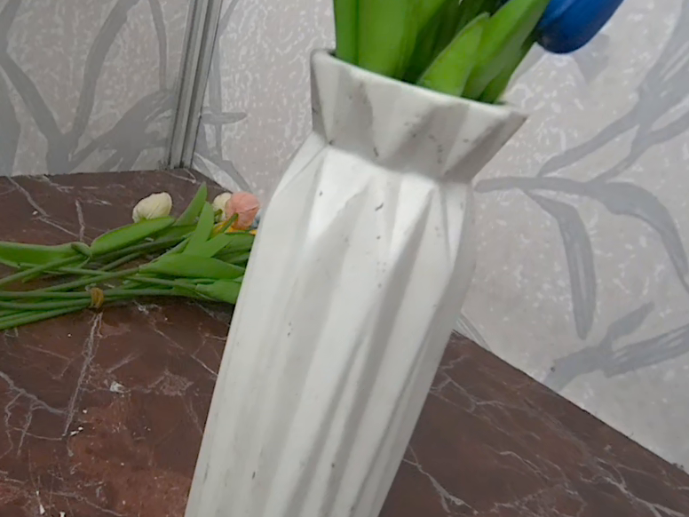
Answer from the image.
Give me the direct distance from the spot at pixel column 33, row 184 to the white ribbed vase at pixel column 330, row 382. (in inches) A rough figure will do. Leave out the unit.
23
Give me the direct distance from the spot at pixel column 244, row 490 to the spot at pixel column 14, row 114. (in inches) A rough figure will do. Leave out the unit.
26
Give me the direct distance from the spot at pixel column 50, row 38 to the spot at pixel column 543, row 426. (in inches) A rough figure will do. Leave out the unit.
27
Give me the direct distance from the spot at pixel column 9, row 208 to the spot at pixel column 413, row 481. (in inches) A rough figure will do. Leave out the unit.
18
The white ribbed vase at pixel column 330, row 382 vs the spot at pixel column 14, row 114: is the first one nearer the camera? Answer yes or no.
Yes.
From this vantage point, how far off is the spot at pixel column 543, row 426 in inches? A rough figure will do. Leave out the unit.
21
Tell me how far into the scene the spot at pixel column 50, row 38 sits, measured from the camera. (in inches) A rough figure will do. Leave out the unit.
28
